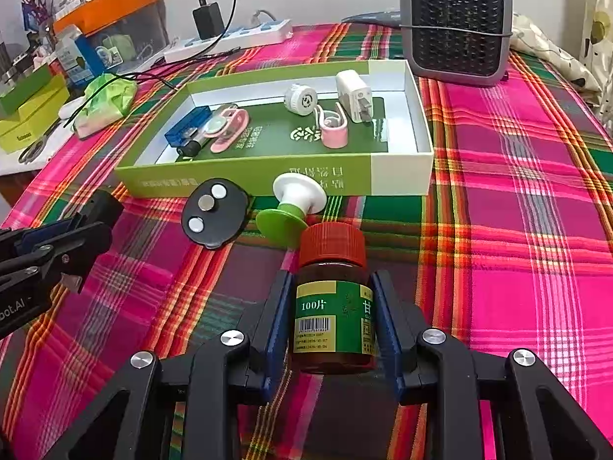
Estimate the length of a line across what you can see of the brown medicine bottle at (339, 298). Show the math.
True span ≈ 2.7 cm
Opposite edges: (295, 298), (372, 298)
Span in pixels = 372 - 295 = 77 px
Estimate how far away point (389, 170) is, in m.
0.179
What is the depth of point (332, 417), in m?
0.111
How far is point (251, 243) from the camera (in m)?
0.184
